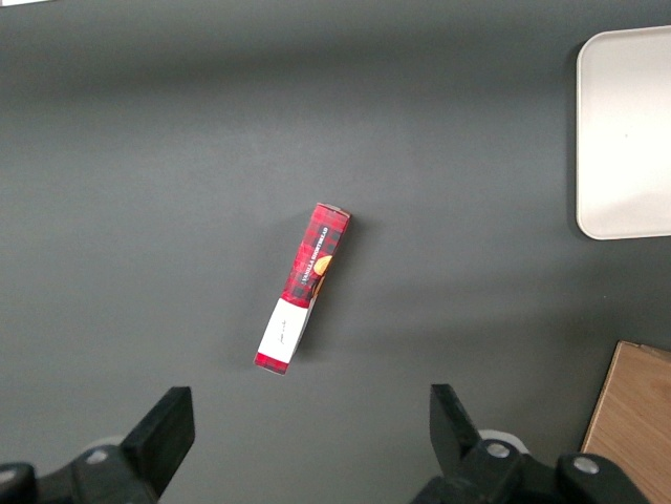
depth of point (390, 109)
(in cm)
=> Its depth is about 52.9cm.
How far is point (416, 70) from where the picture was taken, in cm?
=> About 52.1cm from the camera.
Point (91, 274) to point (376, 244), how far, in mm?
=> Straight line: 401mm.
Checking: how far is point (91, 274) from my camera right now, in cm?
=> I'd say 56.7cm.
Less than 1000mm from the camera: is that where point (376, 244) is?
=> yes
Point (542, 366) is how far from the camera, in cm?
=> Point (542, 366) sits about 56.4cm away.
